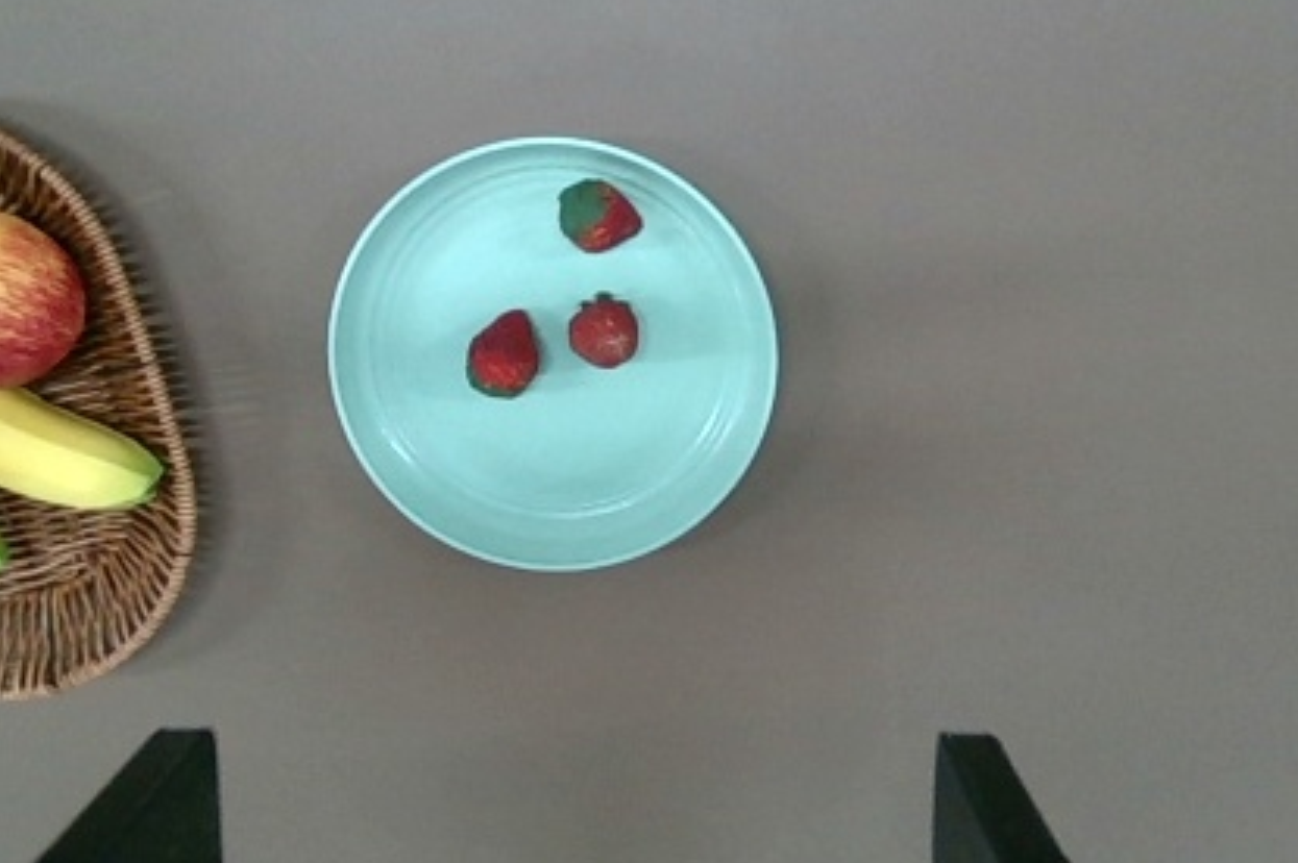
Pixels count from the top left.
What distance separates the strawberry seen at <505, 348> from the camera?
Roughly 53.0cm.

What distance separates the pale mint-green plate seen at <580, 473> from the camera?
Roughly 56.7cm.

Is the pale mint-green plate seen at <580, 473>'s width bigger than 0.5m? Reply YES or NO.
NO.

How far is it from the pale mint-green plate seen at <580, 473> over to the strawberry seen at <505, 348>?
Roughly 7.7cm.

